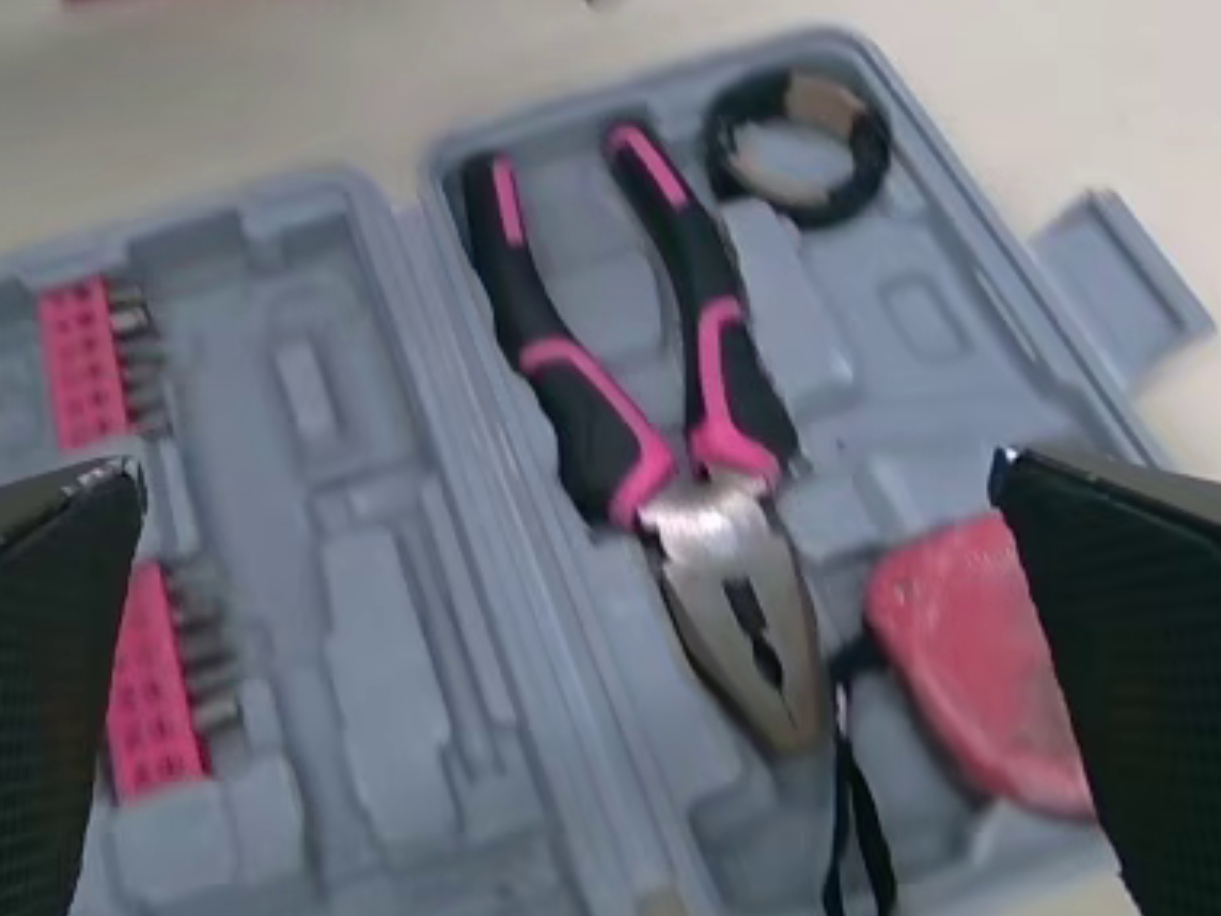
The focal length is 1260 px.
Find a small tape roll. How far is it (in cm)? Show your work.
Location: (809, 100)
Edge pixels: (709, 112), (882, 178)
Size in the image = sqrt((882 - 709)**2 + (178 - 112)**2) = 185 px
Real size ~ 4.5 cm
Depth = focal length * real size / size in the image = 1260 * 4.5 / 185 = 30.6 cm
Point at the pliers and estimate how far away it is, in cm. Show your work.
Location: (722, 562)
Edge pixels: (561, 483), (781, 404)
Size in the image = sqrt((781 - 561)**2 + (483 - 404)**2) = 234 px
Real size ~ 4.9 cm
Depth = focal length * real size / size in the image = 1260 * 4.9 / 234 = 26.4 cm
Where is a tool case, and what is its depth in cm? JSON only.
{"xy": [475, 754], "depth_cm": 24.0}
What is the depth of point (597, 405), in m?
0.27
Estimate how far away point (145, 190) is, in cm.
33.8
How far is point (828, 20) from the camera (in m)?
0.35
